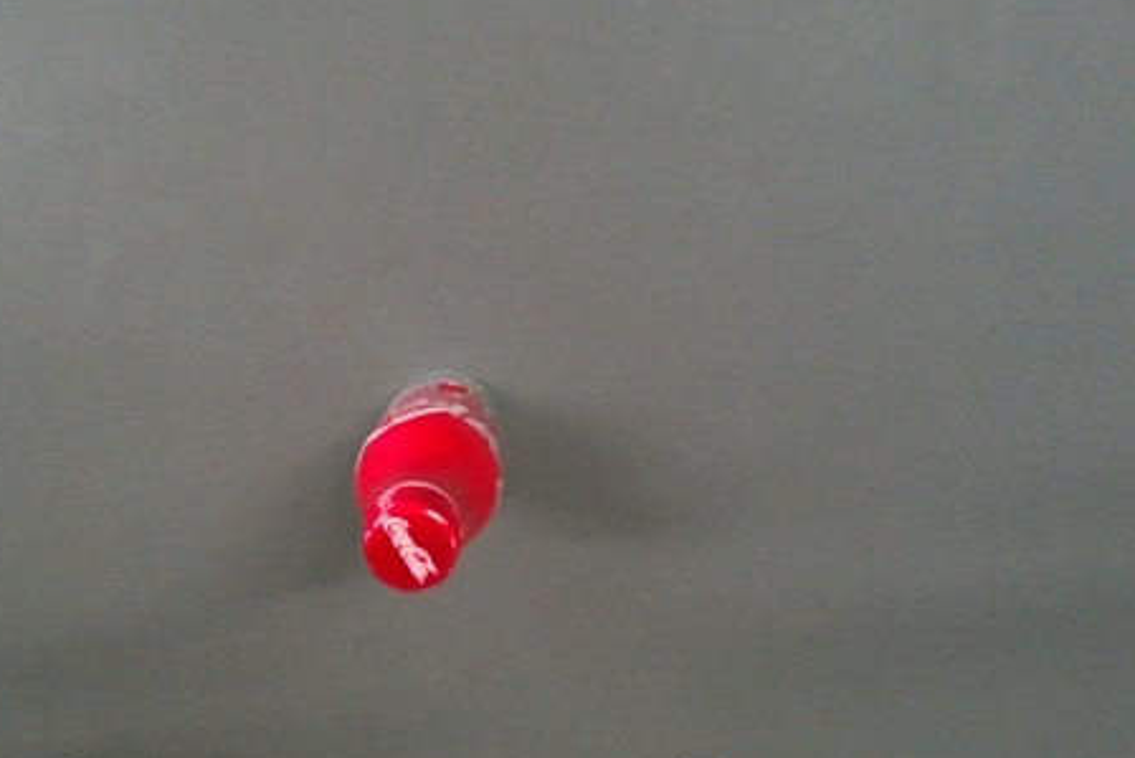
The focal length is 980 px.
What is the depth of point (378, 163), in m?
0.43
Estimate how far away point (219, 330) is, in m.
0.45
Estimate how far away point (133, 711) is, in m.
0.49
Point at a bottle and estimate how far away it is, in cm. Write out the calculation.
Location: (431, 460)
Endpoints: (355, 481), (500, 481)
Span in the image = 500 - 355 = 145 px
Physical span ≈ 5.1 cm
Distance from the camera = focal length * physical span / span in the image = 980 * 5.1 / 145 = 34.5 cm
